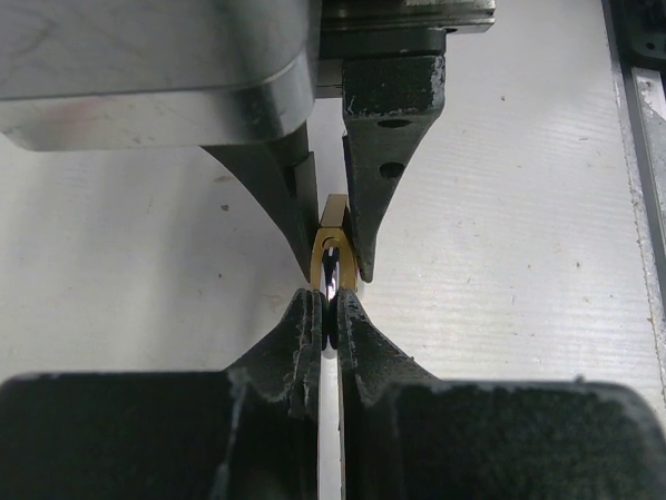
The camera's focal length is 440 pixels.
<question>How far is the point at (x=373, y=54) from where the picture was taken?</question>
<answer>Along the camera's viewing axis, the point at (x=373, y=54) is 9.0 centimetres out.</answer>
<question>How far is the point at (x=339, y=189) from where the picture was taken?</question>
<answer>Along the camera's viewing axis, the point at (x=339, y=189) is 23.1 centimetres out.</answer>
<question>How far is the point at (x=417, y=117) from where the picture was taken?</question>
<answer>Along the camera's viewing axis, the point at (x=417, y=117) is 9.6 centimetres out.</answer>
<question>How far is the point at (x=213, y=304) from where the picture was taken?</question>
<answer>Along the camera's viewing axis, the point at (x=213, y=304) is 20.3 centimetres out.</answer>
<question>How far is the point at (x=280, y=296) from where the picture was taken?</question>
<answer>Along the camera's viewing axis, the point at (x=280, y=296) is 20.8 centimetres out.</answer>
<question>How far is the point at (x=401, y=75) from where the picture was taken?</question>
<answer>Along the camera's viewing axis, the point at (x=401, y=75) is 9.1 centimetres out.</answer>
